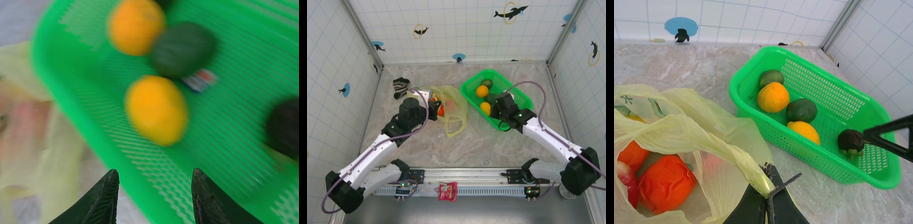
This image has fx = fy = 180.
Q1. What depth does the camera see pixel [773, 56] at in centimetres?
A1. 48.3 cm

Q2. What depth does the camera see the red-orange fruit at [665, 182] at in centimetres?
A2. 23.7 cm

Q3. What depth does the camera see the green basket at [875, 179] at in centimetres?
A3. 31.4 cm

